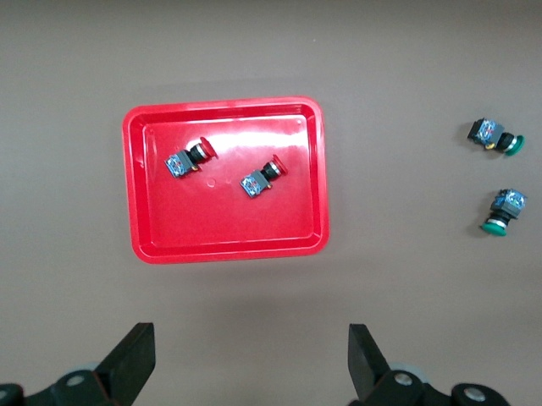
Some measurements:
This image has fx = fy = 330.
(1) I need to point straight at the red tray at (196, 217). How much left/right, how much up/down?
Solution: 0.12 m to the left, then 0.01 m up.
(2) How much approach distance remains between the fingertips and the red tray?
Solution: 0.41 m.
